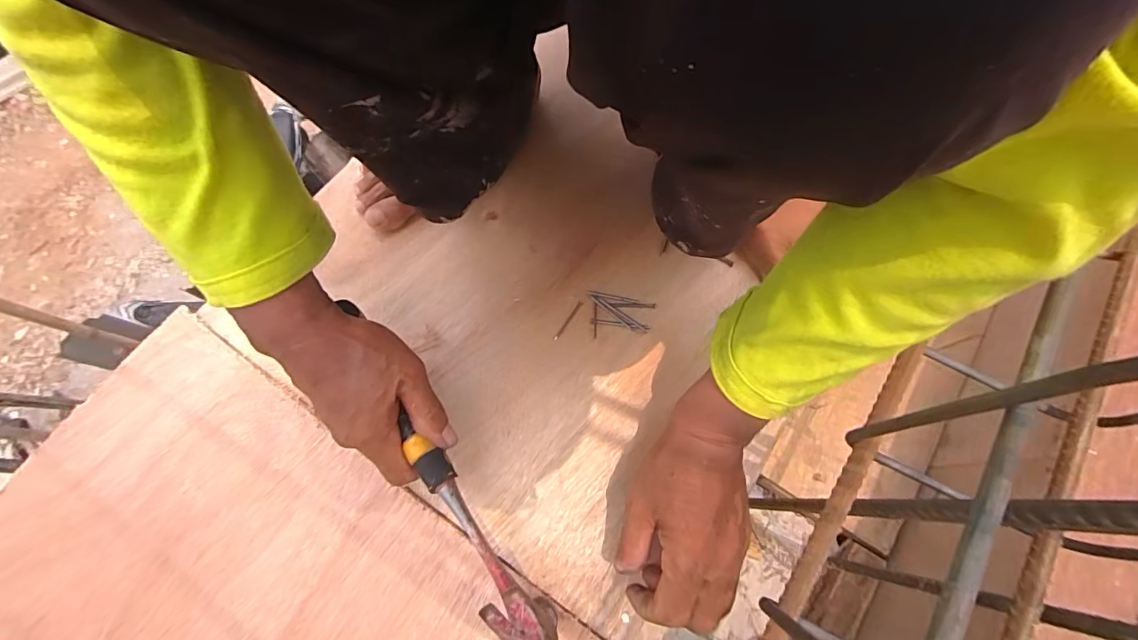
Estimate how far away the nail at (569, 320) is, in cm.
42.3
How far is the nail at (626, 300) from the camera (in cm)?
42.8
